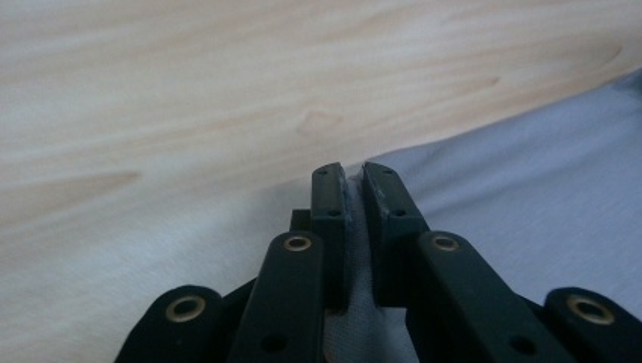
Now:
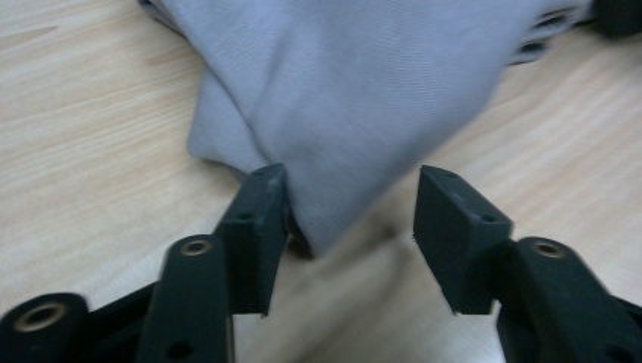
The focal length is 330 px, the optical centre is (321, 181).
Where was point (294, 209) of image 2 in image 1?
moved
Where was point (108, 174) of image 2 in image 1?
out of view
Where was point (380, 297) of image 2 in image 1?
out of view
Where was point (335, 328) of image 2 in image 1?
out of view
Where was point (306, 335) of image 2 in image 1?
out of view
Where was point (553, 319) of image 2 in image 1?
on the gripper
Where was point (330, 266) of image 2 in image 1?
out of view
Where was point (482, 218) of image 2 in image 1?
on the gripper
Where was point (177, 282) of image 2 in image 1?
on the gripper
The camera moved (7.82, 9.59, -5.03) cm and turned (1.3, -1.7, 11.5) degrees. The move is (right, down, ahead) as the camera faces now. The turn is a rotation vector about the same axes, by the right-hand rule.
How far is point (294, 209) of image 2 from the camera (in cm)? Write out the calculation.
Same point in image 1: it moved, so can't triangulate
Depth by eye ≈ 9.5 cm
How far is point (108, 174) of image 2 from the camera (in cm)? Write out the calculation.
Same point in image 1: out of view, so can't triangulate
Depth by eye ≈ 12.9 cm
